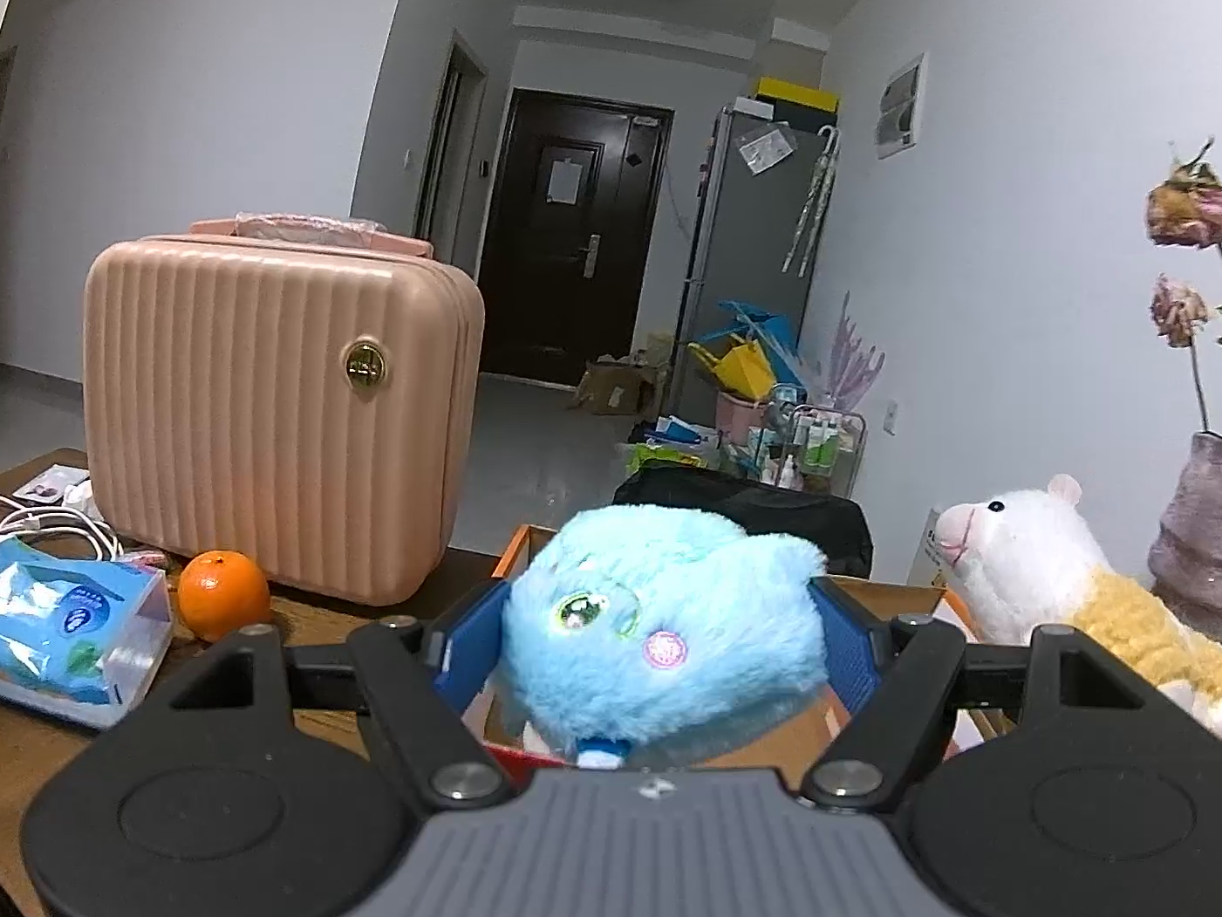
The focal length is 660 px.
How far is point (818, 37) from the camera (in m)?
3.10
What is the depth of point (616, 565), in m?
0.14
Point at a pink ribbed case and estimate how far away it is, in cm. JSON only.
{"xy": [282, 400], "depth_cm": 35.6}
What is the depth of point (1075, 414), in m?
0.99
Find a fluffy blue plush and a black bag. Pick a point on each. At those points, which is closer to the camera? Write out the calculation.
Fluffy blue plush: at (626, 577), depth ≈ 14.0 cm
Black bag: at (761, 509), depth ≈ 119.4 cm
Compare the depths: 14.0 < 119.4
Closer to the camera: fluffy blue plush
